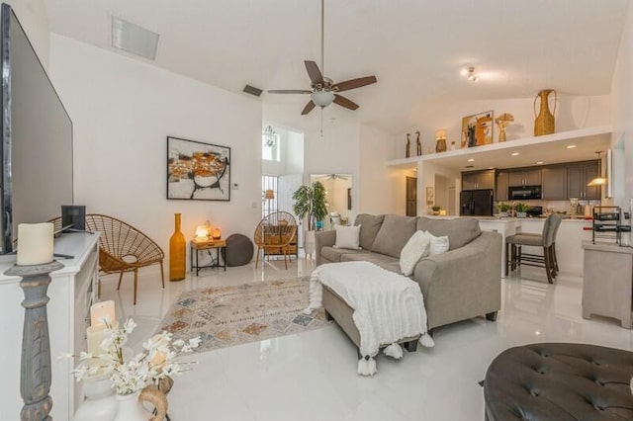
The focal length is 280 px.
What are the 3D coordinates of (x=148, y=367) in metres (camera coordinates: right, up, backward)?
(-0.56, -0.52, -0.92)

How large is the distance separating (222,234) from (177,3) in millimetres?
3265

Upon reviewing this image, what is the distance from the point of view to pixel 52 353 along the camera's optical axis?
3.45 ft

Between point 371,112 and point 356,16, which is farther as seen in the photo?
point 371,112

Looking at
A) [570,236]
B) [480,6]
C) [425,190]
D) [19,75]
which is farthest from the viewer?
[425,190]

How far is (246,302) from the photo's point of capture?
10.1 feet

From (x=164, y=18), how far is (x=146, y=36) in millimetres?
479

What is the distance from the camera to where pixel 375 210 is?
6.86 metres

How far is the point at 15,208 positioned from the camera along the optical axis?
1.16 meters

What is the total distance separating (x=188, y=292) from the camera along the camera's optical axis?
11.2 ft

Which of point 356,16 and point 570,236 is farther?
point 570,236

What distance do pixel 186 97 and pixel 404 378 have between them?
4.69 metres

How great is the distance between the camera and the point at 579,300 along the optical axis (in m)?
3.21

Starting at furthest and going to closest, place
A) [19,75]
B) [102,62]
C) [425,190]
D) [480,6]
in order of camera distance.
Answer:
[425,190] → [102,62] → [480,6] → [19,75]

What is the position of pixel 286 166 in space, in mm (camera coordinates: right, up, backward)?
(-1002, 1462, -9234)

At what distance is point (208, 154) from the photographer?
465 cm

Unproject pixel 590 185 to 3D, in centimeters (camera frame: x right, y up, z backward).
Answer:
(531, 49, -538)

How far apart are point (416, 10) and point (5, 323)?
13.3 ft

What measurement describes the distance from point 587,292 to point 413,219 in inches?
69.2

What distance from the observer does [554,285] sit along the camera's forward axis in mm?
3871

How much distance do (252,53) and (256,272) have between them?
3.29m

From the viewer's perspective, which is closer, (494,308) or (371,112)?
(494,308)

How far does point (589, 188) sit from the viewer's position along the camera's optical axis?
593cm
